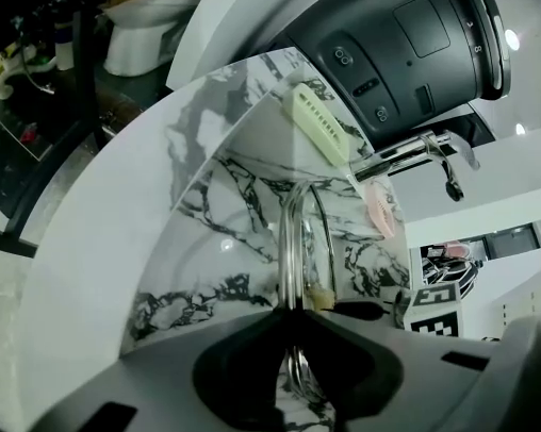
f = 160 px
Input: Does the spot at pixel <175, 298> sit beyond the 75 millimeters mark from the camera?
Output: Yep
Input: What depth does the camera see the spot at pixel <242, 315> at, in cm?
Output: I'd estimate 20.0 centimeters.
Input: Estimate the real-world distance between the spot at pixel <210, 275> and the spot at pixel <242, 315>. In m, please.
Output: 0.073 meters
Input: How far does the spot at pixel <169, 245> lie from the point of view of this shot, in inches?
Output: About 7.0 inches.
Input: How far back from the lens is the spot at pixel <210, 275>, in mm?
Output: About 196 millimeters from the camera.
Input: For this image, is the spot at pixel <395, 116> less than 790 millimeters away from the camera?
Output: Yep
